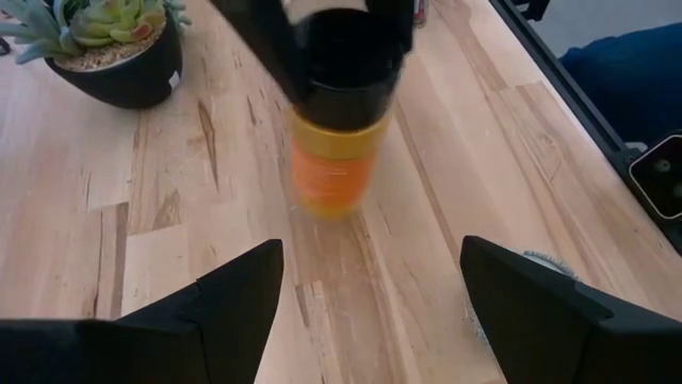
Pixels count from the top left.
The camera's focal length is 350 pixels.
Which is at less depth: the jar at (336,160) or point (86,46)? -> the jar at (336,160)
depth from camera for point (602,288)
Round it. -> ~22 cm
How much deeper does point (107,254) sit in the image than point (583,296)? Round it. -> ~18 cm
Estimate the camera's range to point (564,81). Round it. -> ~30 cm
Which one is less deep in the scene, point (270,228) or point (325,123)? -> point (325,123)
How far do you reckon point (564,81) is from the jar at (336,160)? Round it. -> ~26 cm
